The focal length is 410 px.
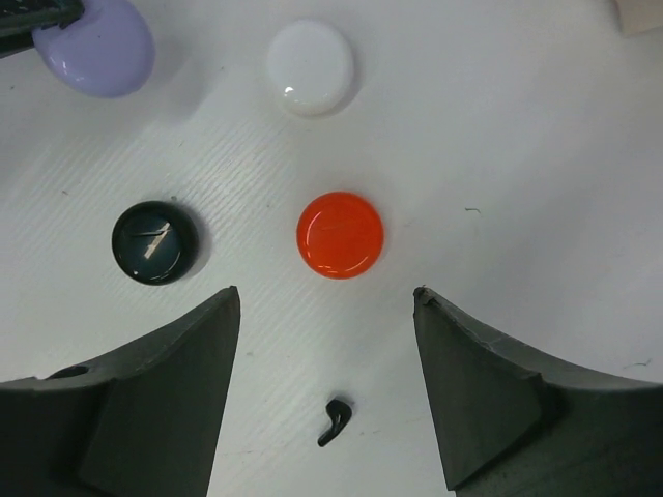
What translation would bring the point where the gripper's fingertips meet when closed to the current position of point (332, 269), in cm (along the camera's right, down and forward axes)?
(0.2, -0.6, 7.3)

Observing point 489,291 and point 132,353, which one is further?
point 489,291

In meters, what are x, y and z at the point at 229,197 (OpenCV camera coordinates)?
(-0.060, -0.031, 0.239)

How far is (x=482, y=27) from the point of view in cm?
22.5

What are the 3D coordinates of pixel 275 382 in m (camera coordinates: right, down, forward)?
(-0.035, 0.082, 0.249)

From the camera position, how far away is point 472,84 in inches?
8.97

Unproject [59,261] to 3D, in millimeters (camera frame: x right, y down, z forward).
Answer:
(-168, 7, 247)

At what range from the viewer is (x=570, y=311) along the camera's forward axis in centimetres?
23.8

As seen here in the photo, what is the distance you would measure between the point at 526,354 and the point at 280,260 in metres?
0.17

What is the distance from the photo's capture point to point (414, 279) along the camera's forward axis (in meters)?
0.24

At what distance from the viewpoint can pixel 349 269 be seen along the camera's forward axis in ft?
0.73

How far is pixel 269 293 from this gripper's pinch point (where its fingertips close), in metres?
0.10

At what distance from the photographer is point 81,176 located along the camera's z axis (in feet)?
0.79

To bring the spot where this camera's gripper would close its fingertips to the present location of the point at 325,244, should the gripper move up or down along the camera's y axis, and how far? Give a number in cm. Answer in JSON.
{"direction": "up", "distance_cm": 1.9}

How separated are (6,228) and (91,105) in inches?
3.68

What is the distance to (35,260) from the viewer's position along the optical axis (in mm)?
248

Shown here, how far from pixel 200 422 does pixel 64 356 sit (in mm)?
202

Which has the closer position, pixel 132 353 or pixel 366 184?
pixel 132 353

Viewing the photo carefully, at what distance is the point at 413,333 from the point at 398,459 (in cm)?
8.1

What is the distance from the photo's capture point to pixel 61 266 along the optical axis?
0.25m

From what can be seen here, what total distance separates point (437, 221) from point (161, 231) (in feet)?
0.52

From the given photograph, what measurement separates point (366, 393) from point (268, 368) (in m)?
0.06

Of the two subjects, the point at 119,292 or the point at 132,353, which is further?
the point at 119,292

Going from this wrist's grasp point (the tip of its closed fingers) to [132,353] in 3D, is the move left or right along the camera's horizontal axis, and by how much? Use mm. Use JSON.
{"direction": "left", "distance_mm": 41}

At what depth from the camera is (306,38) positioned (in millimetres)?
211
